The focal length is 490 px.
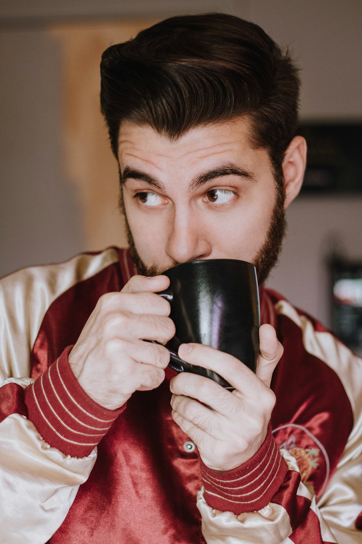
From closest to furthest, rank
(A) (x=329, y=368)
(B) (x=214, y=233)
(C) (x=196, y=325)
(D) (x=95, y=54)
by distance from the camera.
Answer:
(C) (x=196, y=325) < (B) (x=214, y=233) < (A) (x=329, y=368) < (D) (x=95, y=54)

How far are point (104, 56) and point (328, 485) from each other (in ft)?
3.18

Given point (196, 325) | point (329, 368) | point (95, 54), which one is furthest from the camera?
point (95, 54)

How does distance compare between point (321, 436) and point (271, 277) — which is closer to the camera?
point (321, 436)

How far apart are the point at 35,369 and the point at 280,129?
68 cm

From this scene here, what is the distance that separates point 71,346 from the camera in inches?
27.8

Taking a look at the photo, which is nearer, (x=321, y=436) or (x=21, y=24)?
(x=321, y=436)

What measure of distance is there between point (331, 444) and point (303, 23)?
232 centimetres

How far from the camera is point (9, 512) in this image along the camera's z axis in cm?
67

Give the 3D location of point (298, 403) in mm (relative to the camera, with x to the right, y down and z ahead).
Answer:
(244, 272, 1014)

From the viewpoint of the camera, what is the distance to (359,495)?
95 cm

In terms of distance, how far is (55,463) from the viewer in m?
0.66

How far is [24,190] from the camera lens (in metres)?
2.60

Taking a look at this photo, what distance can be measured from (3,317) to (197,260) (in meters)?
0.49

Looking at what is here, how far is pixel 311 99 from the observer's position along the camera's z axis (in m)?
2.62

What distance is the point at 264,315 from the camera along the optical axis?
1093mm

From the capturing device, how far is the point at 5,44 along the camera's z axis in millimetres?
2568

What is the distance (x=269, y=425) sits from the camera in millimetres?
718

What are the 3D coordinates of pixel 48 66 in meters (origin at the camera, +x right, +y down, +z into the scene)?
(-0.69, -1.06, 2.55)

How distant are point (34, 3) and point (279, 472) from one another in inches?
104

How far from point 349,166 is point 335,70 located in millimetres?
513

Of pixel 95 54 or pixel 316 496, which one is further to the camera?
pixel 95 54

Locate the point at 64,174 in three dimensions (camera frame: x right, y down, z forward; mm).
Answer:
(-615, -513, 2590)
